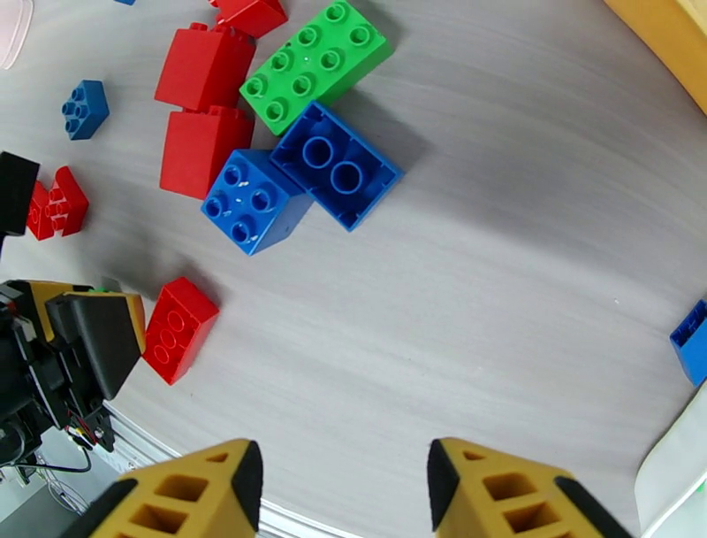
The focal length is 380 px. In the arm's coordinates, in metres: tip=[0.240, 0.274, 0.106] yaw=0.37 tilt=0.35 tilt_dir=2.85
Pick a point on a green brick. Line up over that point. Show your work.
Green brick: at (339, 47)
Spot straight below the gripper: (411, 325)
Gap right in the image ≈ -0.027 m
Gap up in the image ≈ 0.125 m
Image right, in the arm's axes = (cos(yaw), sin(yaw)) = (cos(0.37), sin(0.37)) = (0.932, 0.362)
Image up, in the arm's axes = (-sin(yaw), cos(yaw)) = (-0.362, 0.932)
Move = gap right × image right + gap up × image up = -0.027 × (0.932, 0.362) + 0.125 × (-0.362, 0.932) = (-0.070, 0.107) m
Target = tip + move = (0.240, 0.274) + (-0.070, 0.107) = (0.170, 0.381) m
Distance to move = √((-0.070)² + 0.107²) = 0.128 m
Already lined up (within 0.02 m)? 0.128 ≥ 0.02, so no
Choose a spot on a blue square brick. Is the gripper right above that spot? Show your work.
Blue square brick: at (84, 111)
Spot straight below the gripper: (411, 325)
Gap right in the image ≈ -0.206 m
Gap up in the image ≈ 0.130 m
Image right, in the arm's axes = (cos(yaw), sin(yaw)) = (cos(0.37), sin(0.37)) = (0.932, 0.362)
Image up, in the arm's axes = (-sin(yaw), cos(yaw)) = (-0.362, 0.932)
Move = gap right × image right + gap up × image up = -0.206 × (0.932, 0.362) + 0.130 × (-0.362, 0.932) = (-0.239, 0.047) m
Target = tip + move = (0.240, 0.274) + (-0.239, 0.047) = (0.001, 0.321) m
Distance to move = √((-0.239)² + 0.047²) = 0.244 m
Lined up (within 0.02 m)? 0.244 ≥ 0.02, so no
